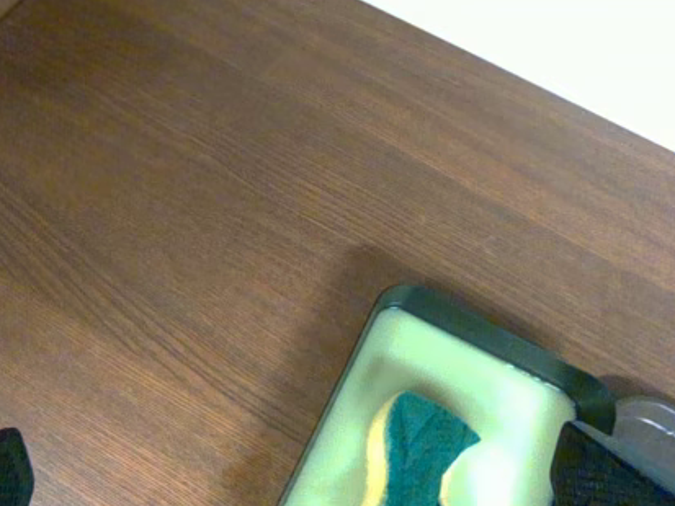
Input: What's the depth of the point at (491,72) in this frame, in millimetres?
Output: Depth: 557mm.
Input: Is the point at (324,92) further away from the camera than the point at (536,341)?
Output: yes
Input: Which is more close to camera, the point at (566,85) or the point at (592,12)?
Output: The point at (592,12) is in front.
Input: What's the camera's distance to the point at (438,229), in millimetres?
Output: Close to 477mm.
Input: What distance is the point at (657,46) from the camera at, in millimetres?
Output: Around 473mm.
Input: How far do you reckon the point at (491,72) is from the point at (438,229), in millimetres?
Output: Around 194mm.
